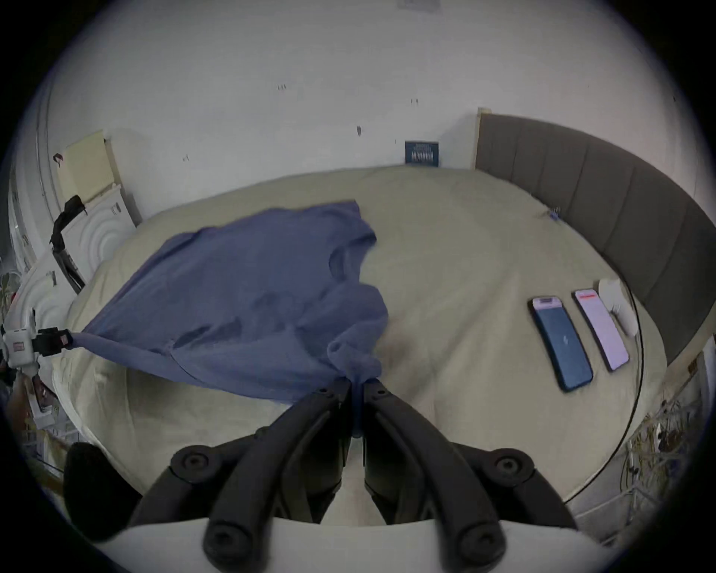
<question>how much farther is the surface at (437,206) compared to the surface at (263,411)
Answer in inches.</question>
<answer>The additional distance from the camera to the surface at (437,206), beyond the surface at (263,411), is 12 in.</answer>
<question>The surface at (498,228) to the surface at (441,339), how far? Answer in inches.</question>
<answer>The straight-line distance between the surface at (498,228) and the surface at (441,339) is 13 in.</answer>
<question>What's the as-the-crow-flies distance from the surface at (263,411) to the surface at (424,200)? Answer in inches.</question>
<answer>The distance from the surface at (263,411) to the surface at (424,200) is 22 in.</answer>
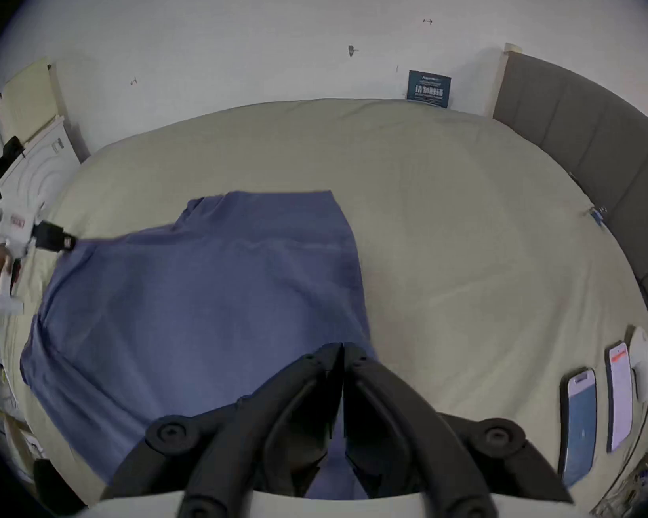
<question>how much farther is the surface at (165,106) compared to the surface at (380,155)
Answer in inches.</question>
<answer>The additional distance from the camera to the surface at (165,106), beyond the surface at (380,155), is 12 in.</answer>
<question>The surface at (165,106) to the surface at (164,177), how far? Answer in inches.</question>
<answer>The straight-line distance between the surface at (165,106) and the surface at (164,177) is 27 in.</answer>
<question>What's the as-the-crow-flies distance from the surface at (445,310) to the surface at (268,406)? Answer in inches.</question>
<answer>The distance from the surface at (445,310) to the surface at (268,406) is 8 in.</answer>
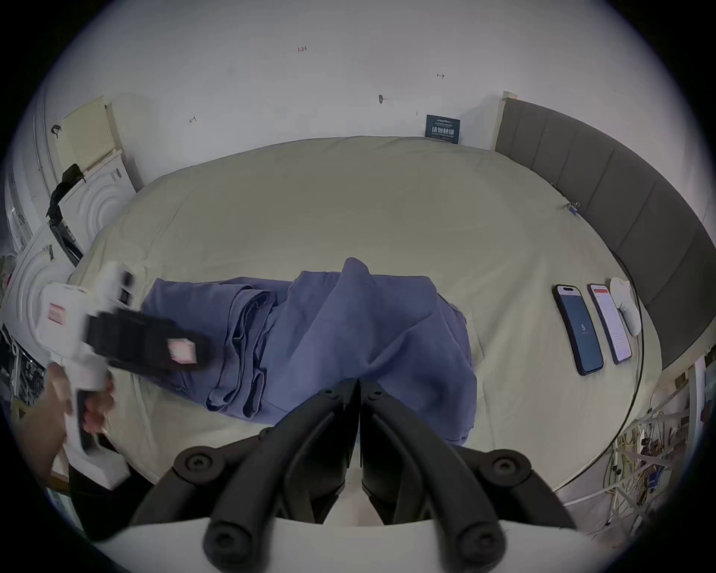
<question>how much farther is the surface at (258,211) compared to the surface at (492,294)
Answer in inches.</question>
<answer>The additional distance from the camera to the surface at (258,211), beyond the surface at (492,294), is 5 in.</answer>
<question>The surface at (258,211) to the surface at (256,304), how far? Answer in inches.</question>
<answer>The straight-line distance between the surface at (258,211) and the surface at (256,304) is 9 in.</answer>
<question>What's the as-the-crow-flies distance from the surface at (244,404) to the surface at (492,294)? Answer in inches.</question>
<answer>The distance from the surface at (244,404) to the surface at (492,294) is 12 in.</answer>
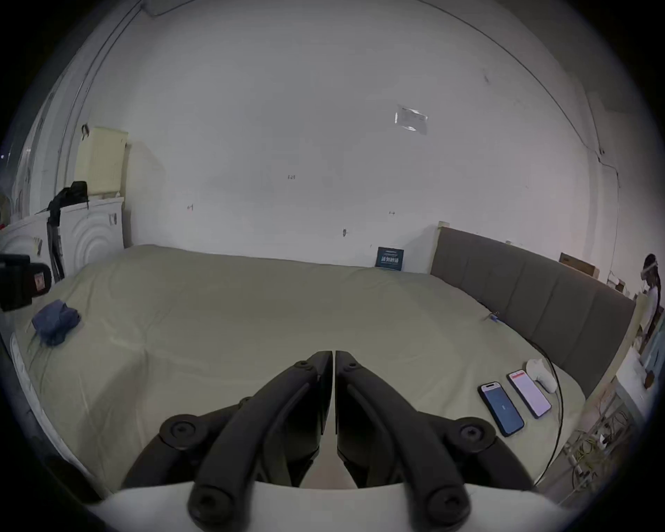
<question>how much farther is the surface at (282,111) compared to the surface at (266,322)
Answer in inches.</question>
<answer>The additional distance from the camera to the surface at (282,111), beyond the surface at (266,322), is 15 in.</answer>
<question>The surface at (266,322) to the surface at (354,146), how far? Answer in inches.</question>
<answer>The straight-line distance between the surface at (266,322) and the surface at (354,146) is 40 in.</answer>
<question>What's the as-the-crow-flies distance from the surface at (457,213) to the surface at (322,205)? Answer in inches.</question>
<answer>The distance from the surface at (457,213) to the surface at (322,205) is 36 in.</answer>
